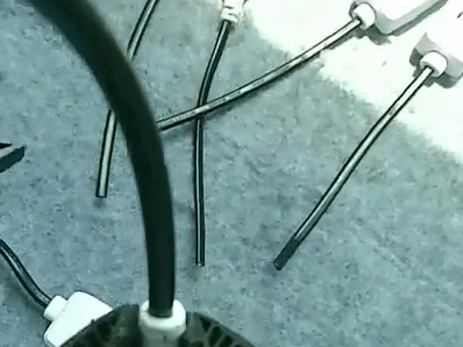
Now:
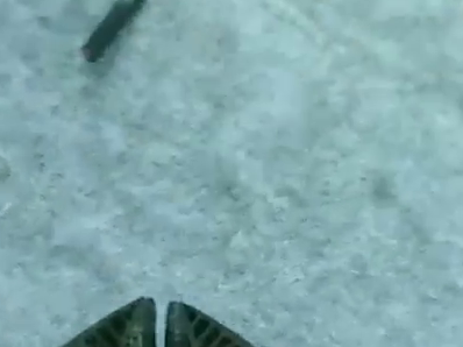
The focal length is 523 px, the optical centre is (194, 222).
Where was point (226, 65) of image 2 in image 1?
[351, 280]
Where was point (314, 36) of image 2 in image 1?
[406, 272]
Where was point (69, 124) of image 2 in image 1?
[251, 300]
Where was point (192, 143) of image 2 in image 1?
[326, 324]
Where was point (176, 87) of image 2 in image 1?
[319, 289]
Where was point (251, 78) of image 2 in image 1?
[366, 290]
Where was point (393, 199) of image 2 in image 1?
out of view
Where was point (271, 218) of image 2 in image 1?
out of view
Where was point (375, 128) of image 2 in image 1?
[443, 333]
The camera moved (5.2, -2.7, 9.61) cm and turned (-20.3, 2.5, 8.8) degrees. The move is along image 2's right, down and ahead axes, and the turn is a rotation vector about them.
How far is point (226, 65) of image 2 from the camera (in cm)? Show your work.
Same point in image 1: (351, 280)
Lens distortion: small
Corrected for the turn = (351, 280) rotated by (20.3, -2.5, -8.8) degrees = (323, 69)
Shift in x = 323 - 226 = 97 px
Pixels from centre = 323 - 194 = 129 px
Depth = (focal length * move right - pixels from centre * move ahead) / shift = (523 * 5.2 - 129 * 9.61) / 97 = (2719.6 - 1239.69) / 97 = 1479.91 / 97 = 15.3 cm
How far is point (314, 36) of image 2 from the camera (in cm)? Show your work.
Same point in image 1: (406, 272)
Lens distortion: small
Corrected for the turn = (406, 272) rotated by (20.3, -2.5, -8.8) degrees = (378, 52)
Shift in x = 378 - 314 = 64 px
Pixels from centre = 378 - 194 = 184 px
Depth = (focal length * move right - pixels from centre * move ahead) / shift = (523 * 5.2 - 184 * 9.61) / 64 = (2719.6 - 1768.24) / 64 = 951.36 / 64 = 14.9 cm
